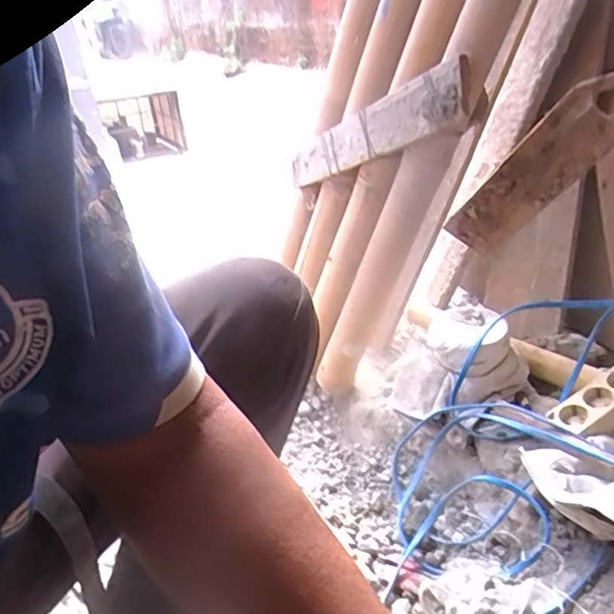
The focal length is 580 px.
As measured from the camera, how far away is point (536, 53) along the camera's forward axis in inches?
39.07

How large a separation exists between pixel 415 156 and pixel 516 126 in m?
0.269

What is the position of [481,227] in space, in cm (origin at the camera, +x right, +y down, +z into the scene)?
(28.9, -13.1, 95.9)

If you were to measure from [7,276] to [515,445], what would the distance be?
0.765 metres

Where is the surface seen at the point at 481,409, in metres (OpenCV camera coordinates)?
(0.254, 0.149, 0.842)

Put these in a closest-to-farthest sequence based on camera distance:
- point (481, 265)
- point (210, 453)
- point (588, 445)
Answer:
point (210, 453)
point (588, 445)
point (481, 265)

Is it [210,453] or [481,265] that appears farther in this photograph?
[481,265]

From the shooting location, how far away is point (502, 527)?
2.626ft

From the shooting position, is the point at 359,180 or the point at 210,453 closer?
the point at 210,453

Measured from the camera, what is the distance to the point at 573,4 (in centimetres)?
96.2

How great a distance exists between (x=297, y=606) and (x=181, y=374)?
5.30 inches

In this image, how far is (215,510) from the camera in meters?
0.308

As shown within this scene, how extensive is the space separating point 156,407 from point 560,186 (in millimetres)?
755

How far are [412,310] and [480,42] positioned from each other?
0.572 meters

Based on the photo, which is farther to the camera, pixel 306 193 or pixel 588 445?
pixel 306 193

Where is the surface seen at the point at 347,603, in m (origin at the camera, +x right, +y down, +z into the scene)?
(0.021, 0.153, 0.300)

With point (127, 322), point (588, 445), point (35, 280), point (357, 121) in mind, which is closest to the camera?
point (35, 280)

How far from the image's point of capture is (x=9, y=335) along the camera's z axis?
0.239 meters

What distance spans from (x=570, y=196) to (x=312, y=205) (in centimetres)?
44.8

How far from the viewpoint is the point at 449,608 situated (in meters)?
0.706

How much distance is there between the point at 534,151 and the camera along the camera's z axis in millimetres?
850

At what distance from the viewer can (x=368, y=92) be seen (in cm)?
88.5

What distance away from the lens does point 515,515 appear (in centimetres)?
80.0
